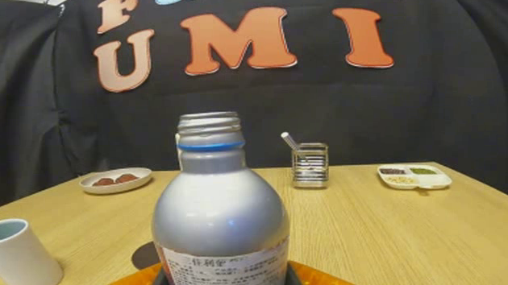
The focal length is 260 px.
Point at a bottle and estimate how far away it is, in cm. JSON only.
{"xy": [219, 229], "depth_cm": 10.1}
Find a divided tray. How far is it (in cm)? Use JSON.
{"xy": [414, 177], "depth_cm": 48.6}
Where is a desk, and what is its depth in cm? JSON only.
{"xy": [422, 245], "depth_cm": 24.8}
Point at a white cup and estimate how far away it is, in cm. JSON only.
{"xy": [17, 254], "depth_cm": 20.7}
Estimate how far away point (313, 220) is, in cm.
38.2
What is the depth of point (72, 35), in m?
0.881
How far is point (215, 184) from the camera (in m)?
0.107
